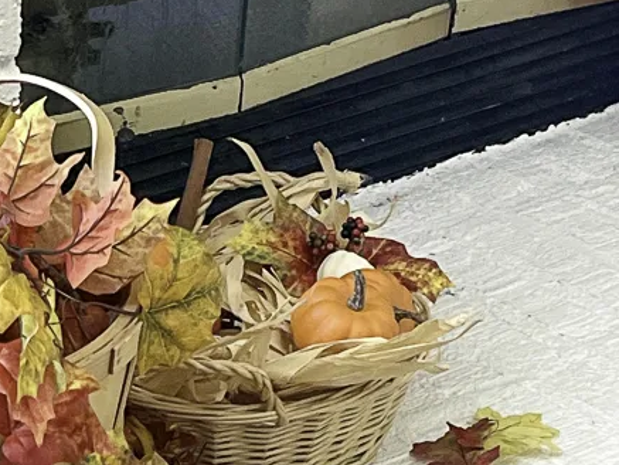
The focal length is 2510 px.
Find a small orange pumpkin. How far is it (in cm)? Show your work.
Location: (350, 308)
Edge pixels: (292, 323), (410, 295)
Span in the image = √((410 − 292)² + (323 − 295)²) = 121 px
Actual span ≈ 9.1 cm
Depth = focal length × actual span / span in the image = 2510 × 9.1 / 121 = 188.8 cm
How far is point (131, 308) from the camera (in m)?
1.655
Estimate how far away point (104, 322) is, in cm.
165.3
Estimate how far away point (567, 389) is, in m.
2.110
